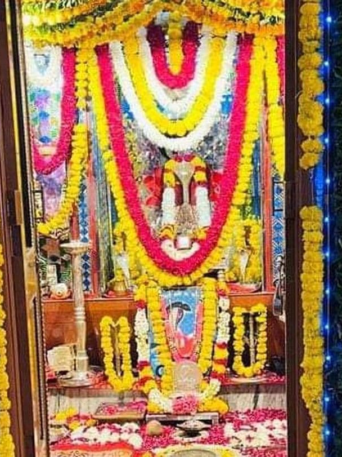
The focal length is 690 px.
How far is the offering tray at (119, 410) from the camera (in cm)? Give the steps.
Edges: (93, 413), (146, 412)
True size ≈ 34.1 cm
Size in pixels = √((146 - 93)² + (413 - 412)²) = 53 px
Distance = focal length · true size / size in pixels = 690 · 34.1 / 53 = 443.9 cm
